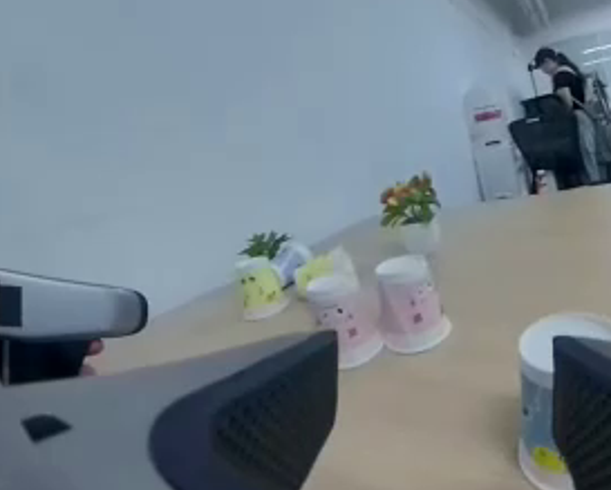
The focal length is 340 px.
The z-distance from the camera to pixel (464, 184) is 76.7 inches.
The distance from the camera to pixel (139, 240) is 30.1 inches.
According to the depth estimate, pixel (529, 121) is 66.9 inches from the camera.
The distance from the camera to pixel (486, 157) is 81.7 inches.
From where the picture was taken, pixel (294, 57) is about 41.5 inches away.
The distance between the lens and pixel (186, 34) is 32.1 inches.
